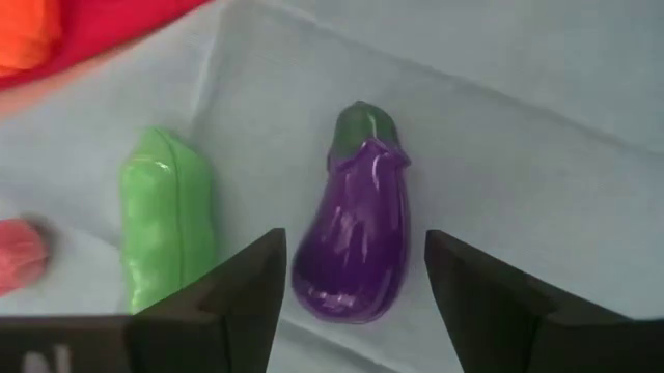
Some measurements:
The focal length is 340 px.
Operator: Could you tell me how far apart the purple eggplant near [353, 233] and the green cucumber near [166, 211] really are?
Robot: 7 cm or so.
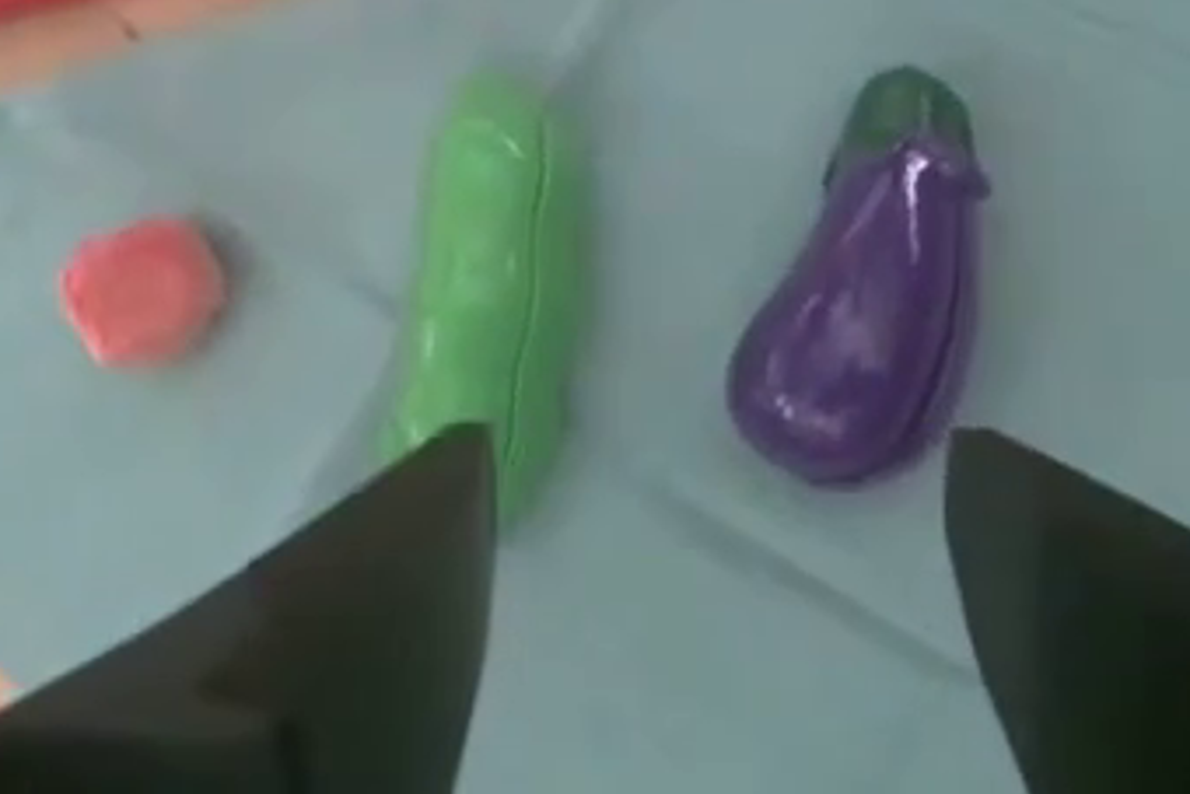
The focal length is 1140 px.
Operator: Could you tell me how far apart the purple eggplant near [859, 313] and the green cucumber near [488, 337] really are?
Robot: 7 cm or so.
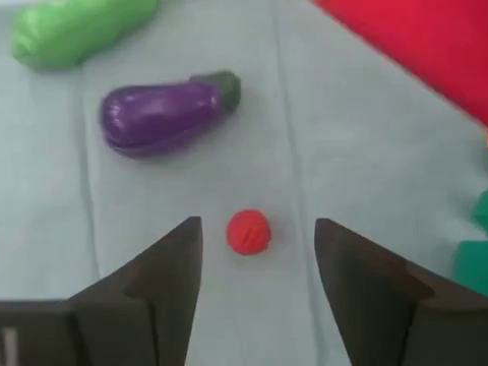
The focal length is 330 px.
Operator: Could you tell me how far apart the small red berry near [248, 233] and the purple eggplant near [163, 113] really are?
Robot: 7 cm or so.
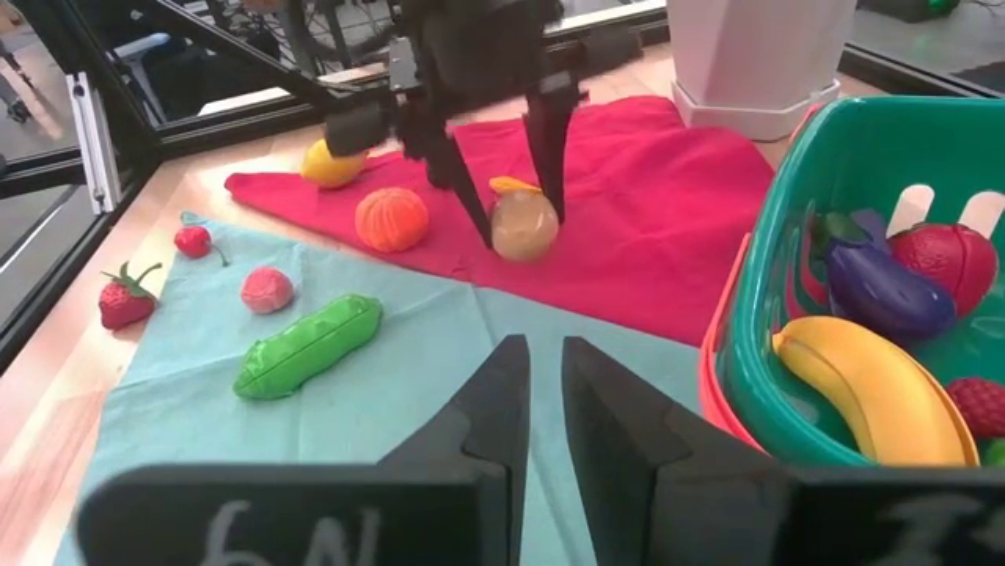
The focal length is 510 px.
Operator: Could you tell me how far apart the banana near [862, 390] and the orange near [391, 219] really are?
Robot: 29 cm or so.
